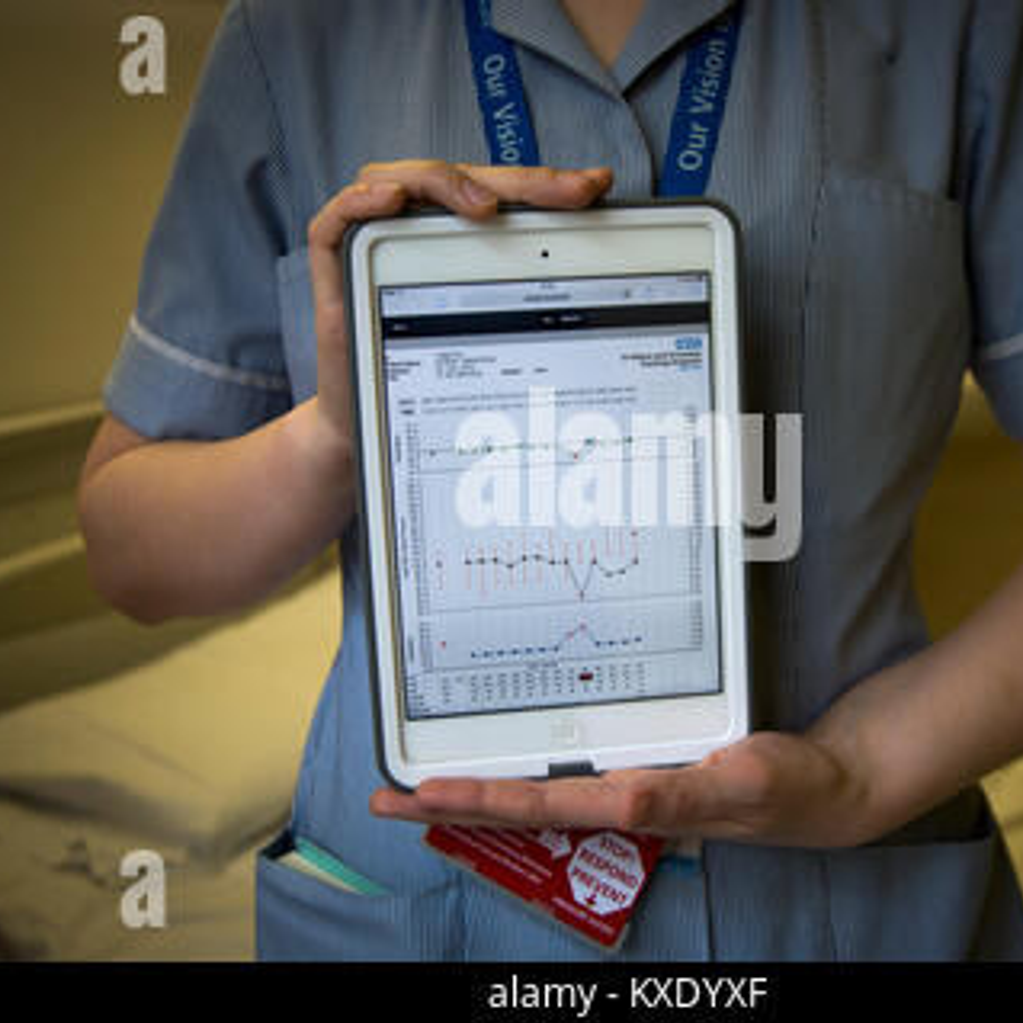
**Question:** Give your best guess for how wide the white tablet computer at (549, 485) is.
**Answer:** The breadth of the white tablet computer at (549, 485) is about 13.4 cm.

**Question:** Between the red id card at (559, 870) and the white pillow at (165, 739), which is at greater depth?
**Answer:** Of the pair the red id card at (559, 870) and the white pillow at (165, 739), the one farther out is the white pillow.

**Question:** How long is the red id card at (559, 870), as best you can tell?
**Answer:** In the real world, the longest dimension of the red id card at (559, 870) is about 8.5 cm.

**Question:** What is the depth value of the white tablet computer at (549, 485)?
**Answer:** The camera sees the white tablet computer at (549, 485) at a depth of 64.2 cm.

**Question:** Please tell me how long the white tablet computer at (549, 485) is.
**Answer:** The span of the white tablet computer at (549, 485) along its longest direction is 20.1 cm.

**Question:** What distance separates the red id card at (559, 870) from the white tablet computer at (549, 485)?
**Answer:** The direct distance between the red id card at (559, 870) and the white tablet computer at (549, 485) works out to 14.8 cm.

